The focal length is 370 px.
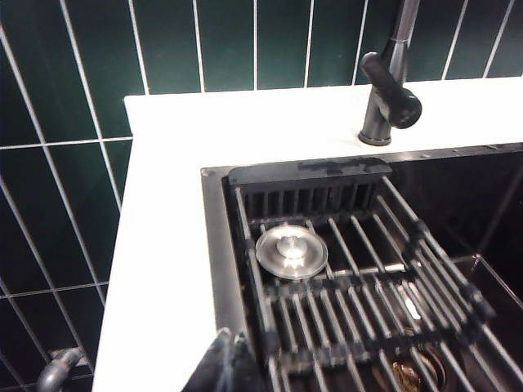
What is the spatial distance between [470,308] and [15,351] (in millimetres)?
872

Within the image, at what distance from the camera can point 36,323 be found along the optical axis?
743 millimetres

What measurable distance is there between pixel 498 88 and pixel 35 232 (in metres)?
0.816

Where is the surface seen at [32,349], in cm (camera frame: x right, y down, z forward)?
(-50.2, 32.5, 78.8)

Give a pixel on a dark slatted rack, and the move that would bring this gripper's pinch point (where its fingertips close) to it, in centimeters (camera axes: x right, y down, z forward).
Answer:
(359,303), offset (10.7, 7.6, 30.4)

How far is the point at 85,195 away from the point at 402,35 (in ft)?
1.697

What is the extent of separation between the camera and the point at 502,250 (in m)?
0.592

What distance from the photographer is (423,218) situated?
57.3 centimetres

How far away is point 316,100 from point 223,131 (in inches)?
5.86

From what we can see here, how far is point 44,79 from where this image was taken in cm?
48.4

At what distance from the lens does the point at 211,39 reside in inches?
19.58

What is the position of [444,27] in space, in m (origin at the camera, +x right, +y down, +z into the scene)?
(0.262, -0.251, 0.553)

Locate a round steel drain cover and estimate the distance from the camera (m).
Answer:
(291, 250), 0.432 m

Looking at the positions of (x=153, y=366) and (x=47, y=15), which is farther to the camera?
(x=47, y=15)

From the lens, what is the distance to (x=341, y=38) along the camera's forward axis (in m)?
0.531

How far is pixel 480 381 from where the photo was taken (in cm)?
36.5

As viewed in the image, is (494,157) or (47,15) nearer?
(47,15)

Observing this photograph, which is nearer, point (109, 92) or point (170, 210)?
point (170, 210)

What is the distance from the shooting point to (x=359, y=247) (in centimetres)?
47.7
